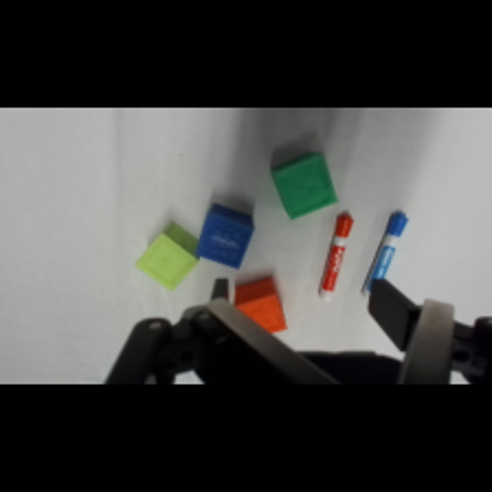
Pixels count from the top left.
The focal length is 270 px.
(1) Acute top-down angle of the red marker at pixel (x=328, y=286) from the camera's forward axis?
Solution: 9°
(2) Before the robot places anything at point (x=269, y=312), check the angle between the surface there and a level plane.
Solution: 3°
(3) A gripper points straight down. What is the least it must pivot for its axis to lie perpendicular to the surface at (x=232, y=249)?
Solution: 4°
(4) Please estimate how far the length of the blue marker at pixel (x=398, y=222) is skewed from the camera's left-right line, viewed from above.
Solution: 75°
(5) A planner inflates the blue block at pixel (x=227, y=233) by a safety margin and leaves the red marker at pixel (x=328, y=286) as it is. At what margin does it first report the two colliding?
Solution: 11.3cm
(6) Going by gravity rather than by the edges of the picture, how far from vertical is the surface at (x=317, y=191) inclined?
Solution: 89°
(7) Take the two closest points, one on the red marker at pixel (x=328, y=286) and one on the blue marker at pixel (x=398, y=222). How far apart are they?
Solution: 3.9cm
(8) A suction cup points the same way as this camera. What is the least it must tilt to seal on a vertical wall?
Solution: 71°
